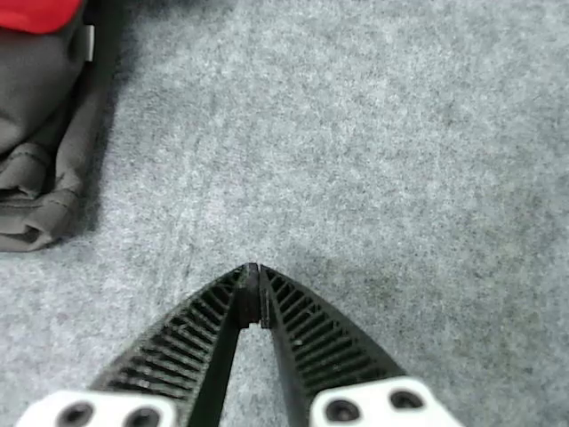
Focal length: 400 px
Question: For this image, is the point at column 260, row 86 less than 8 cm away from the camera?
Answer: no

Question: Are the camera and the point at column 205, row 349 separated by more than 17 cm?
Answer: no

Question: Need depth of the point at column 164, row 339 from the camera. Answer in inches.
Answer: It's about 3.6 in away.

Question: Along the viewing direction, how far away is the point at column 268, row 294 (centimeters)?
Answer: Looks like 11.3 cm.

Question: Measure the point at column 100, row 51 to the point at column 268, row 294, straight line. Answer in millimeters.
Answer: Best guess: 120 mm.

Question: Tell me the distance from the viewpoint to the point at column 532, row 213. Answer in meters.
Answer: Roughly 0.133 m from the viewpoint.

